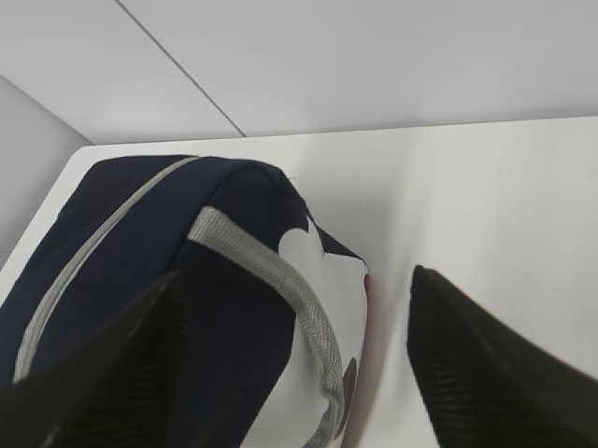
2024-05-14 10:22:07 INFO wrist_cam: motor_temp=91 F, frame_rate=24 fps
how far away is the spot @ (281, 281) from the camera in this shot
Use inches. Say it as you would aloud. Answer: nine inches
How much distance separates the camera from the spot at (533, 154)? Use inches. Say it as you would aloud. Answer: fifteen inches
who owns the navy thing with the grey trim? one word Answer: Unknown
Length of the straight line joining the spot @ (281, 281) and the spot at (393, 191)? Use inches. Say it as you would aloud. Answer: nine inches
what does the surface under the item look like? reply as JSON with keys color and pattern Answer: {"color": "light grey-white", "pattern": "plain"}
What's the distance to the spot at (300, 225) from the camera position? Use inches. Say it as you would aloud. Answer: eleven inches
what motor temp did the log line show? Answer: 91 F
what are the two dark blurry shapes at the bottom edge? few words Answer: probably the gripper's fingers
